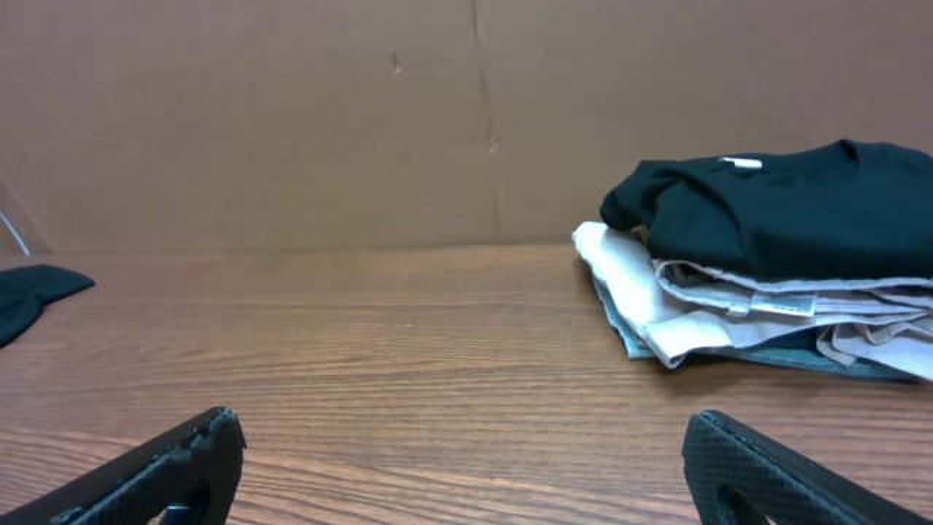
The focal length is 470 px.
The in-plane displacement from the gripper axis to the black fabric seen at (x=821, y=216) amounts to 23.8cm right and 3.2cm down.
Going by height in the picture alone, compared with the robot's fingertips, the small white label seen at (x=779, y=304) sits higher.
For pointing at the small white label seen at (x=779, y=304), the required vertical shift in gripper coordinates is down.
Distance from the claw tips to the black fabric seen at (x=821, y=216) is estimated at 33.0cm.
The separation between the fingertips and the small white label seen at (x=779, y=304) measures 31.1cm.
